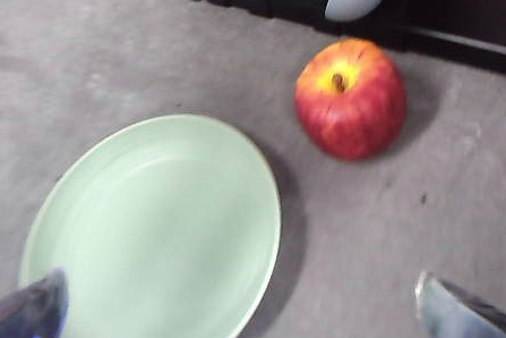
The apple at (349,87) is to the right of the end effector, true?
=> yes
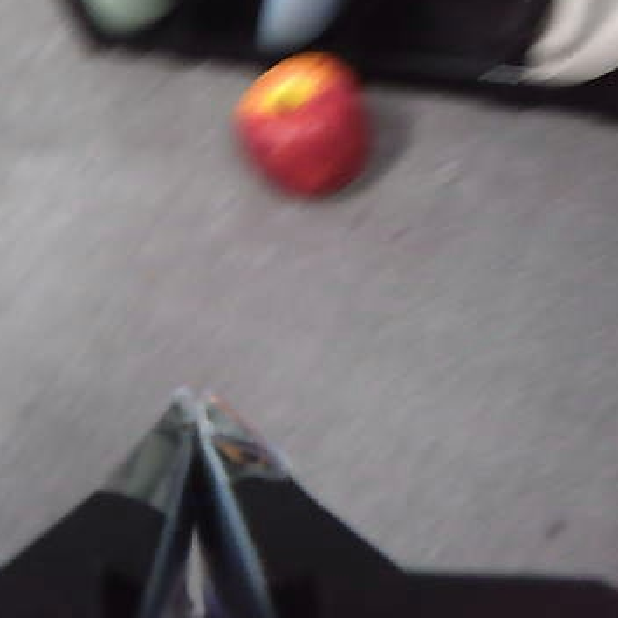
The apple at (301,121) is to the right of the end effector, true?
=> yes
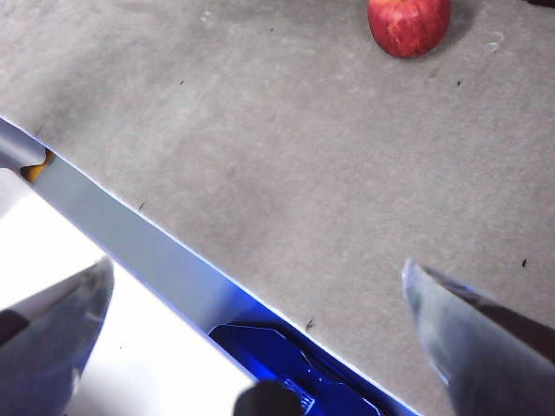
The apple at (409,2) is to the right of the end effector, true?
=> yes
